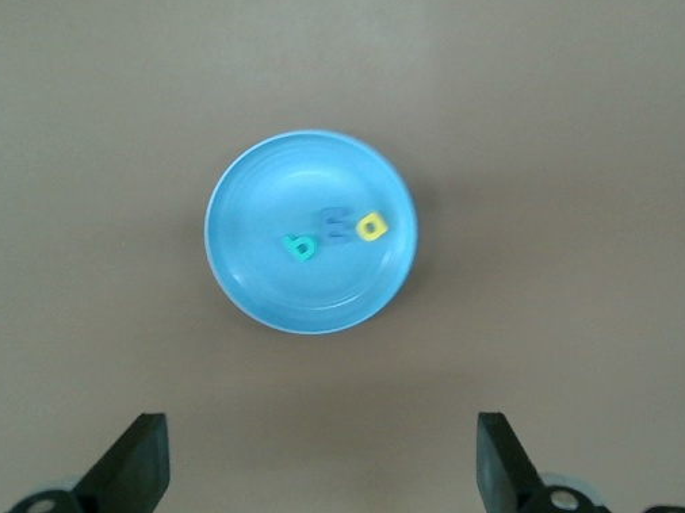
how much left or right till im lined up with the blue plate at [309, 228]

1.5 in to the left

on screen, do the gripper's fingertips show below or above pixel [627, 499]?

above

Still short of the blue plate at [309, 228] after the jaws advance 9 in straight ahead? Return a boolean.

true

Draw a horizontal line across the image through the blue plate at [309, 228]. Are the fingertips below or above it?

below

